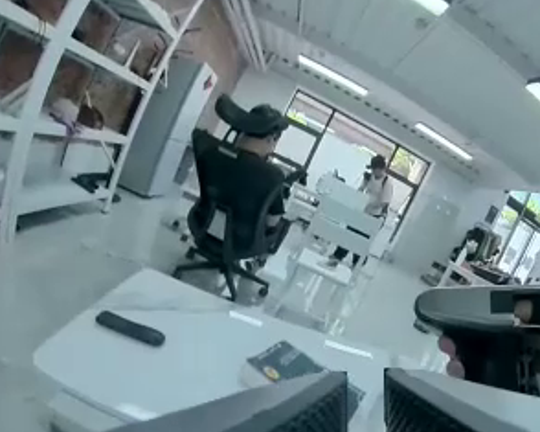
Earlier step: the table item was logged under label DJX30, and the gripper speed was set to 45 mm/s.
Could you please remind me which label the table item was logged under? DJX30
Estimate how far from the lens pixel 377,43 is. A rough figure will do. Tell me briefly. 2.8m, roughly.
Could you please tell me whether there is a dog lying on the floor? No, there isn't.
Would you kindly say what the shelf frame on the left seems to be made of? It seems to be made of white-painted metal.
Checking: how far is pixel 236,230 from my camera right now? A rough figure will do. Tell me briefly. Estimated at 1.5m.
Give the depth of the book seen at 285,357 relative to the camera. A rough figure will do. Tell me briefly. Roughly 0.6m.
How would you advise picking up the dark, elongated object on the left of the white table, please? Grip it gently across its narrow middle and lift it straight up.
